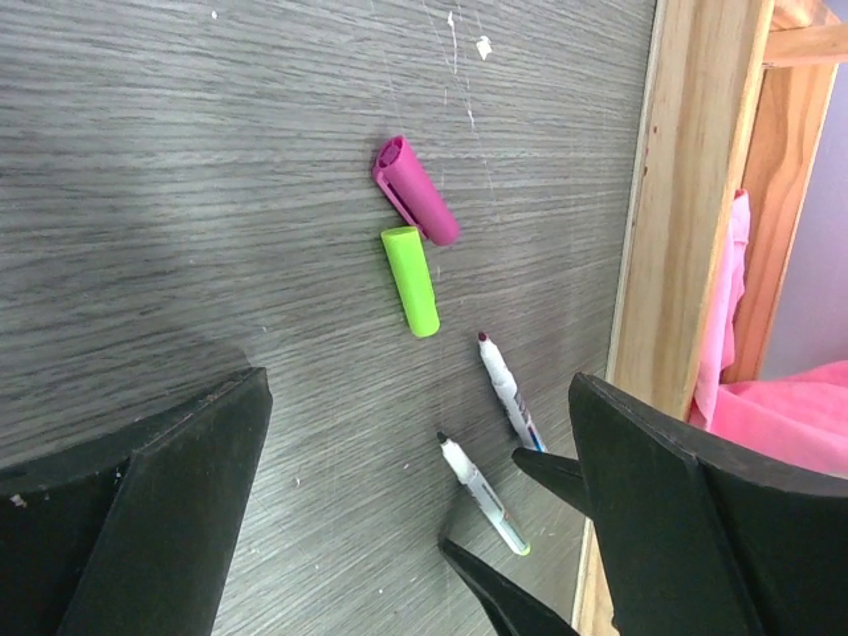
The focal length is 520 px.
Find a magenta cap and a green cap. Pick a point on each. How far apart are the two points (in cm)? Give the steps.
Magenta cap: pixel (416, 191), depth ≈ 16.4 cm
Green cap: pixel (411, 280), depth ≈ 17.3 cm
Offset in the image plane ≈ 2.7 cm
Depth offset = 17.3 - 16.4 = 0.9 cm
Straight-line distance = √(offset in the image plane² + depth offset²) = √(2.7² + 0.9²) = 2.8 cm
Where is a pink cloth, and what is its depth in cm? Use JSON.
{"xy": [795, 424], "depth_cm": 31.1}
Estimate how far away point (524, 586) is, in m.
0.33
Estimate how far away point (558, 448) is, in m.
0.32
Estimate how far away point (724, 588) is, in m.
0.07
